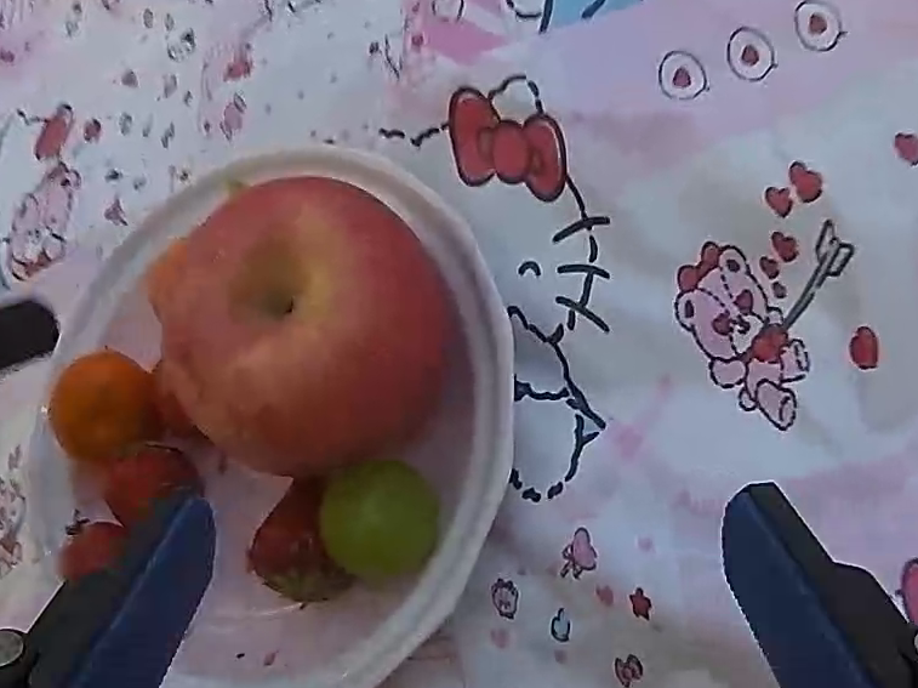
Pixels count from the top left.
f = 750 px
Prompt: Is the statement that the red apple at (304, 312) outsizes the green fruit at (378, 509) in real life untrue? Return JSON.
Response: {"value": "no"}

Prompt: If you read the image row by row starting at the bottom edge, which of the red apple at (304, 312) or the green fruit at (378, 509) comes up first? Return JSON.
Response: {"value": "the green fruit"}

Prompt: Which would more easily pass through a narrow gap, the red apple at (304, 312) or the green fruit at (378, 509)? Return JSON.
Response: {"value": "the green fruit"}

